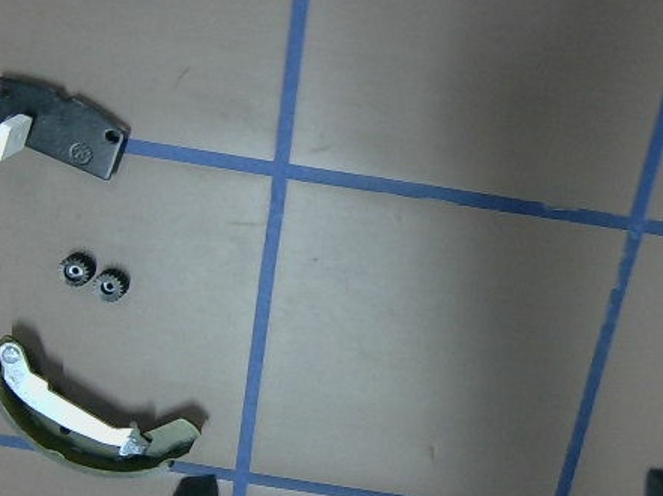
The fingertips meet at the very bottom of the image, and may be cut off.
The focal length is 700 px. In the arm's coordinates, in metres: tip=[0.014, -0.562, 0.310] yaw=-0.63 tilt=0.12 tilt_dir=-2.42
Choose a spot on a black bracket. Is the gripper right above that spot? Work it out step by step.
Black bracket: at (80, 136)
Going straight down, the gripper lands at: (407, 214)
Error right in the image ≈ -0.212 m
Error up in the image ≈ 0.058 m
Image right, in the arm's axes = (cos(yaw), sin(yaw)) = (cos(-0.63), sin(-0.63)) = (0.808, -0.589)
Image up, in the arm's axes = (-sin(yaw), cos(yaw)) = (0.589, 0.808)
Move = error right · image right + error up · image up = -0.212 · (0.808, -0.589) + 0.058 · (0.589, 0.808) = (-0.137, 0.172) m
Goal = tip + move = (0.014, -0.562) + (-0.137, 0.172) = (-0.123, -0.390) m
Length of the move = √((-0.137)² + 0.172²) = 0.220 m
Lined up (within 0.02 m)? 0.220 ≥ 0.02, so no
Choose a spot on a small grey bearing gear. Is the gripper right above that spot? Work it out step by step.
Small grey bearing gear: at (77, 268)
Going straight down, the gripper lands at: (407, 214)
Error right in the image ≈ -0.228 m
Error up in the image ≈ -0.032 m
Image right, in the arm's axes = (cos(yaw), sin(yaw)) = (cos(-0.63), sin(-0.63)) = (0.808, -0.589)
Image up, in the arm's axes = (-sin(yaw), cos(yaw)) = (0.589, 0.808)
Move = error right · image right + error up · image up = -0.228 · (0.808, -0.589) + (-0.032) · (0.589, 0.808) = (-0.203, 0.108) m
Goal = tip + move = (0.014, -0.562) + (-0.203, 0.108) = (-0.189, -0.454) m
Length of the move = √((-0.203)² + 0.108²) = 0.230 m
Lined up (within 0.02 m)? 0.230 ≥ 0.02, so no
